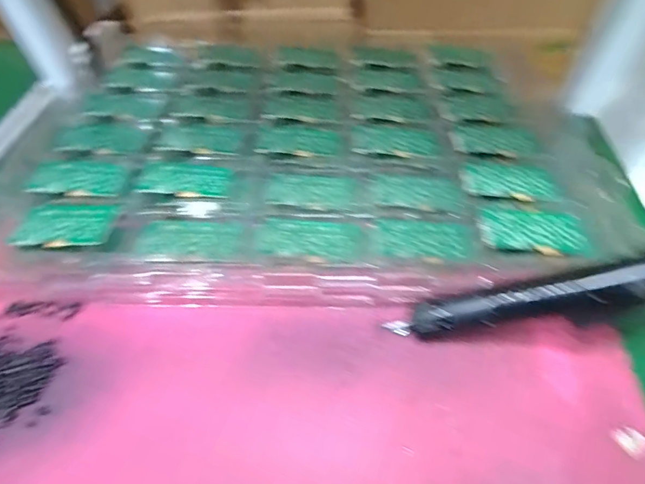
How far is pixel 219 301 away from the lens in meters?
0.349

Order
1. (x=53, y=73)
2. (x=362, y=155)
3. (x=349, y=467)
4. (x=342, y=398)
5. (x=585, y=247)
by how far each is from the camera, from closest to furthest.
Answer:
(x=349, y=467)
(x=342, y=398)
(x=585, y=247)
(x=362, y=155)
(x=53, y=73)

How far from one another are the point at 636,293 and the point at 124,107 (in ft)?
1.987

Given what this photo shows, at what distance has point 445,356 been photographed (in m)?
0.323

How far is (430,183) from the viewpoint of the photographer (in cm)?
41.8

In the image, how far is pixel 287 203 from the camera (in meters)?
0.413

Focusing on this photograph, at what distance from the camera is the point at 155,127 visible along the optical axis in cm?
48.1

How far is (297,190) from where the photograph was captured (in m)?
0.424

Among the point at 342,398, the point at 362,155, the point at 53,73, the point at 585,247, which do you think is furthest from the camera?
the point at 53,73

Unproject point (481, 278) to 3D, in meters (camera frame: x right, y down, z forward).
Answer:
(0.138, 0.032, 0.331)

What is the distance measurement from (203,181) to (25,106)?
13.97 inches

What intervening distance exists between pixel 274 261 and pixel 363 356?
12.1cm

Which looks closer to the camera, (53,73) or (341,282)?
(341,282)

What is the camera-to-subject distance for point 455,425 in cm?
29.4

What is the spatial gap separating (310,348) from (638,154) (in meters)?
2.308

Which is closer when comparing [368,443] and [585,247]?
[368,443]

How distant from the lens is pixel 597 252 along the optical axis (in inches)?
13.58

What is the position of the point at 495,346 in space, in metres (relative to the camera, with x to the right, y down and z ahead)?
(0.147, 0.088, 0.323)

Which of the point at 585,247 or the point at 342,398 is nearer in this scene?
the point at 342,398

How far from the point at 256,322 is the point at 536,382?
0.780ft

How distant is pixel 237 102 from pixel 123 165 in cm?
16.6

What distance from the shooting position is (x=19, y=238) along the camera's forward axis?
1.196ft

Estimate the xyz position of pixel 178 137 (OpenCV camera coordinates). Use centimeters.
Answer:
(-17.5, -12.8, 47.2)
